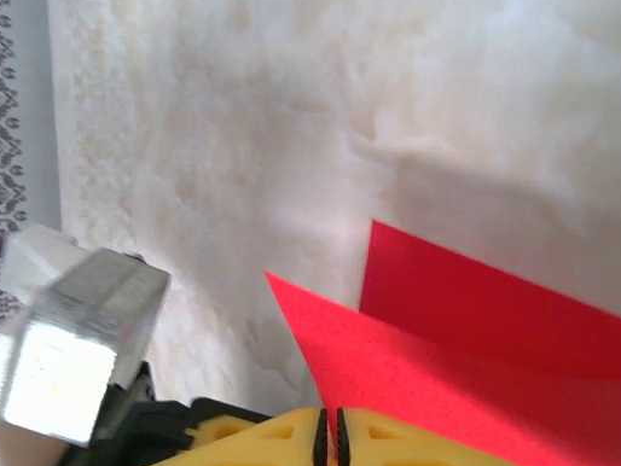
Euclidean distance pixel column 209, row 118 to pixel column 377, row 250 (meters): 0.134
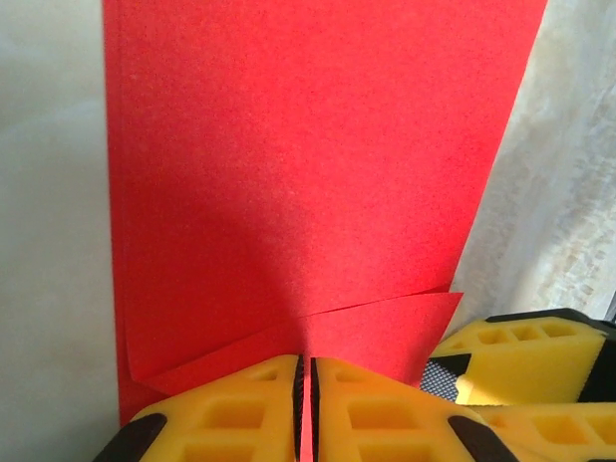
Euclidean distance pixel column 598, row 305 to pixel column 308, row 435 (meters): 0.431
